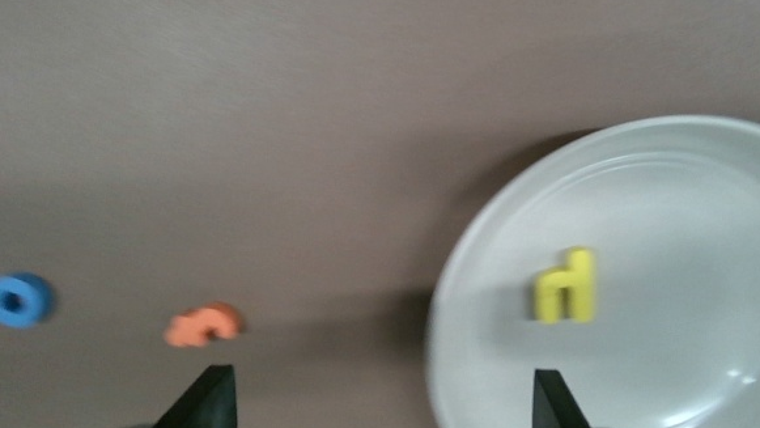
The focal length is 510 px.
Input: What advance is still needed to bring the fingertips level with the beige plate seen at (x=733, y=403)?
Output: 2.8 inches
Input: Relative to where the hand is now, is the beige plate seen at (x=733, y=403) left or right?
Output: Right
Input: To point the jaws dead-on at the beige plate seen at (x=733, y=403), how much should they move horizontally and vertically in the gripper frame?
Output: Right 6.4 inches and down 2.0 inches
